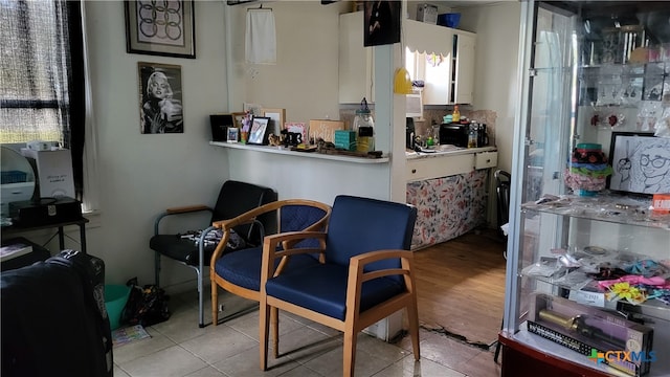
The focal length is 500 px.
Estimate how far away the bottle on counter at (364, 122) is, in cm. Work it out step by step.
Endpoints: (363, 98), (363, 153)
Physical size ≈ 32.7 cm
Apparent size = 153 - 98 = 55 px
Distance = focal length × physical size / apparent size = 500 × 32.7 / 55 = 297.3 cm
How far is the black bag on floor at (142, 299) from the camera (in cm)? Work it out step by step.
Endpoints: (121, 312), (170, 312)
Physical size ≈ 30.0 cm
Apparent size = 170 - 121 = 49 px
Distance = focal length × physical size / apparent size = 500 × 30.0 / 49 = 306.1 cm
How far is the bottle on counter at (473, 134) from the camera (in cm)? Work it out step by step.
Endpoints: (474, 120), (472, 147)
Physical size ≈ 27.9 cm
Apparent size = √((474 - 472)² + (147 - 120)²) = 27 px
Distance = focal length × physical size / apparent size = 500 × 27.9 / 27 = 516.7 cm
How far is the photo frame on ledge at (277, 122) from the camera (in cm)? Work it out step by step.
Endpoints: (275, 108), (275, 134)
Physical size ≈ 17.3 cm
Apparent size = 134 - 108 = 26 px
Distance = focal length × physical size / apparent size = 500 × 17.3 / 26 = 332.7 cm
